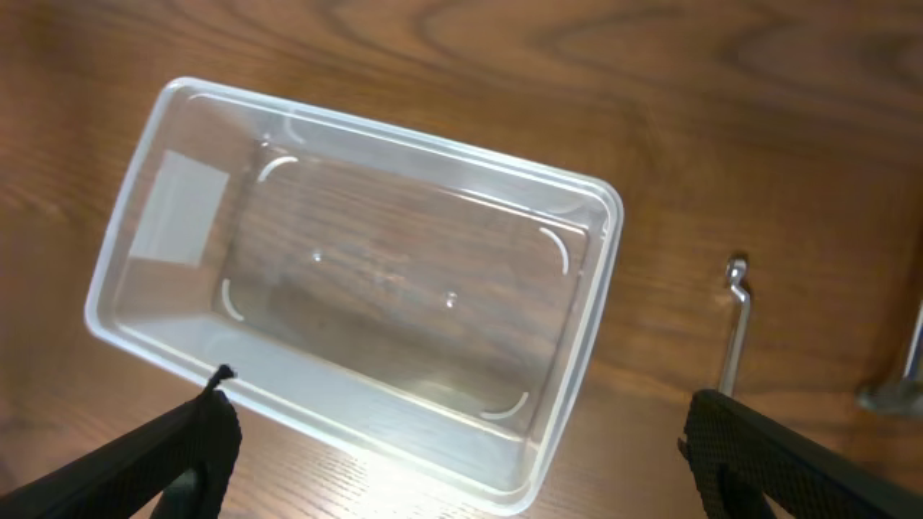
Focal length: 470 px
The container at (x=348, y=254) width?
Just about 19.1 cm.
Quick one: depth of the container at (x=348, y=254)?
It's about 38.1 cm away.
